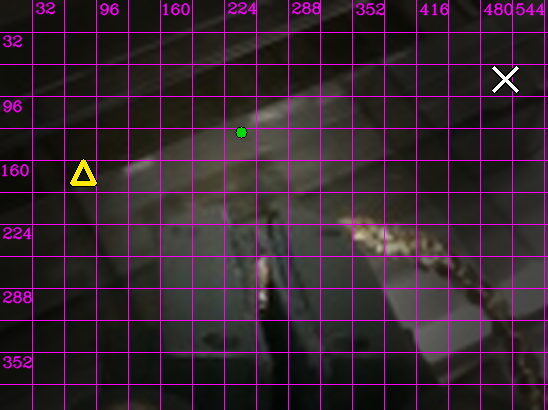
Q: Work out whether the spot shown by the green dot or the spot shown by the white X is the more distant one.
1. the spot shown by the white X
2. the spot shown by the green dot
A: 1
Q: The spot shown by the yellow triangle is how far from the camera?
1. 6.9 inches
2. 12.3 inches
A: 1
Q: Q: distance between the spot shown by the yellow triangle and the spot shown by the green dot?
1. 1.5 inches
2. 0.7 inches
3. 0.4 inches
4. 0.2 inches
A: 1
